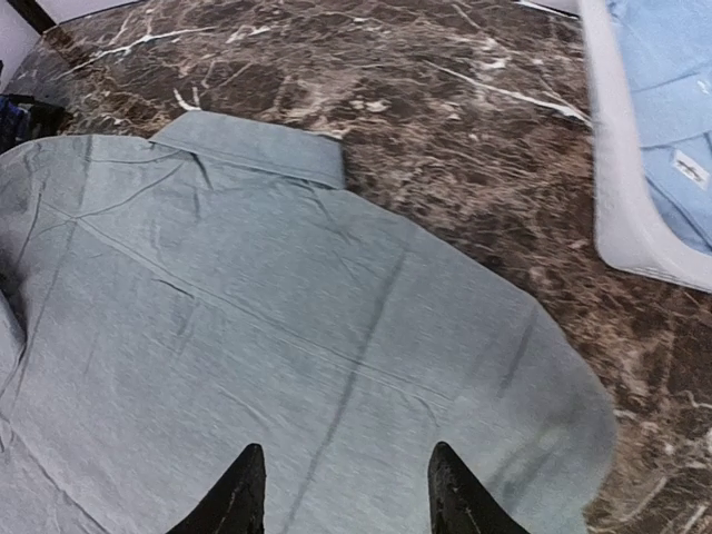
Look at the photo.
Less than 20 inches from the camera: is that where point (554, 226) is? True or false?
True

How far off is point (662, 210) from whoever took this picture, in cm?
18.8 centimeters

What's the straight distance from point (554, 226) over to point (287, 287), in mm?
175 millimeters

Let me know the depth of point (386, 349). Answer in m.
0.215 meters

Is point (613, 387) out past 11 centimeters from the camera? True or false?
True

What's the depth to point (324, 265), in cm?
23.5 centimeters

